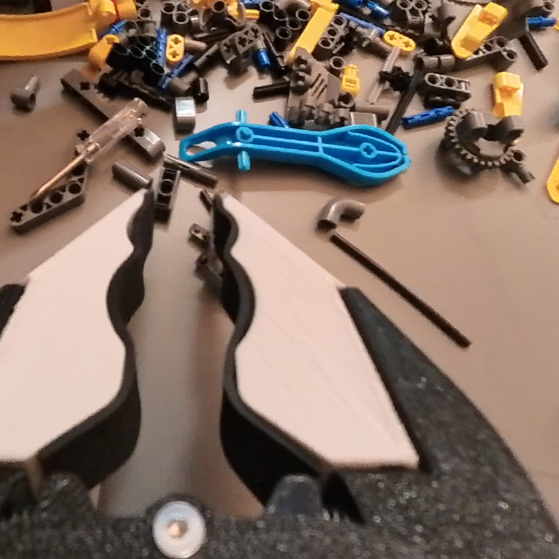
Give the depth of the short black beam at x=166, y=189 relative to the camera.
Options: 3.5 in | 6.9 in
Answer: 6.9 in
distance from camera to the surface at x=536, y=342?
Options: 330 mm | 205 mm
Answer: 205 mm
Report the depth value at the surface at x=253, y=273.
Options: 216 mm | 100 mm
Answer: 100 mm
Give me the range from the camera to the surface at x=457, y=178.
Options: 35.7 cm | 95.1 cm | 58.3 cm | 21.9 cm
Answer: 21.9 cm
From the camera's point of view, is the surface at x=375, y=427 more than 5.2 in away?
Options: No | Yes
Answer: No
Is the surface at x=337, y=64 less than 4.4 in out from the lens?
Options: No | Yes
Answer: No
